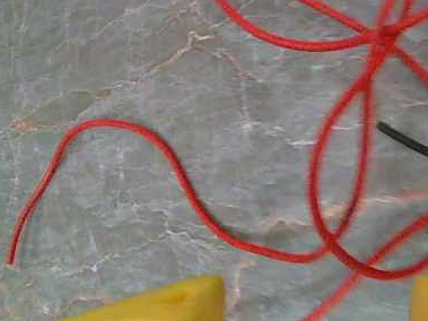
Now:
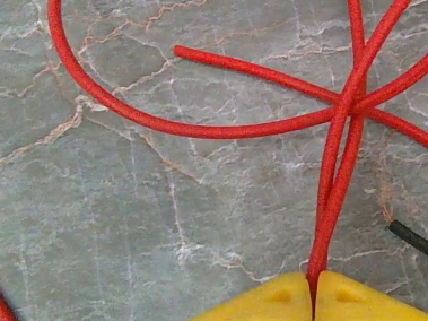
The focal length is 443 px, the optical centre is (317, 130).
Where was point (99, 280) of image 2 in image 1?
[197, 146]
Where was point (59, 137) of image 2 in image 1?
[178, 58]
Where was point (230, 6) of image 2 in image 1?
out of view
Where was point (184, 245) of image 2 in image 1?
[248, 123]
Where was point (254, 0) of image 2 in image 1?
out of view
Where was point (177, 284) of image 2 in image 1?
[243, 147]
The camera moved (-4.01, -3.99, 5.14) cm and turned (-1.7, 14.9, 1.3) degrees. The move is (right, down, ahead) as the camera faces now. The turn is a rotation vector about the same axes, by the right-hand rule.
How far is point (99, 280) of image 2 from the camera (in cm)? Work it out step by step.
In image 1: (197, 146)
Lens distortion: small
With the camera's turn undone = (197, 146) rotated by (1.7, -14.9, -1.3) degrees = (61, 138)
Shift in y = 138 - 280 = -142 px
Pixels from centre = 138 - 130 = 8 px
Depth = (focal length · move down - pixels from centre · move ahead) / shift = (443 · (-3.99) - 8 · 5.14) / (-142) = (-1767.57 - 41.12) / (-142) = -1808.69 / (-142) = 12.7 cm
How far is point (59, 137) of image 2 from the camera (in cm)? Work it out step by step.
In image 1: (178, 58)
Lens distortion: small
With the camera's turn undone = (178, 58) rotated by (1.7, -14.9, -1.3) degrees = (33, 39)
Shift in y = 39 - 137 = -98 px
Pixels from centre = 39 - 130 = -91 px
Depth = (focal length · move down - pixels from centre · move ahead) / shift = (443 · (-3.99) - (-91) · 5.14) / (-98) = (-1767.57 - (-467.74)) / (-98) = -1299.83 / (-98) = 13.3 cm
